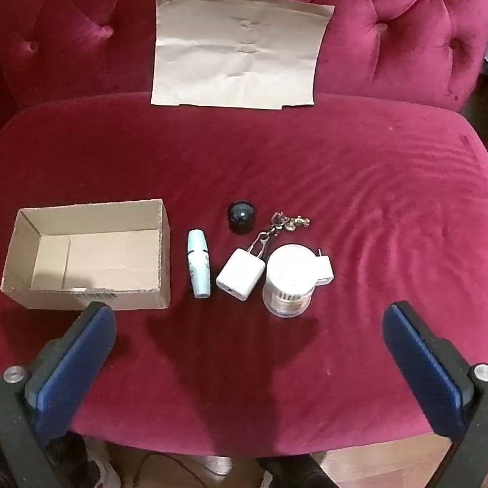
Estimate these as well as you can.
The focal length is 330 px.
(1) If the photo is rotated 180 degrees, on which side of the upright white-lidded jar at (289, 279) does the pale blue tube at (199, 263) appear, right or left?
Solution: right
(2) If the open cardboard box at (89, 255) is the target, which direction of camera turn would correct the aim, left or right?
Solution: left
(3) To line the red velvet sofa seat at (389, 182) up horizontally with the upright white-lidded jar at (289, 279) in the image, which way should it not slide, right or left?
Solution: right
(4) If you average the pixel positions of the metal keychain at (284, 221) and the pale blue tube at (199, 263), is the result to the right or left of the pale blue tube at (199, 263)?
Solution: right
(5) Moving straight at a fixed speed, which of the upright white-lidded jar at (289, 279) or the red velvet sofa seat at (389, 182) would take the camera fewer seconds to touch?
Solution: the upright white-lidded jar
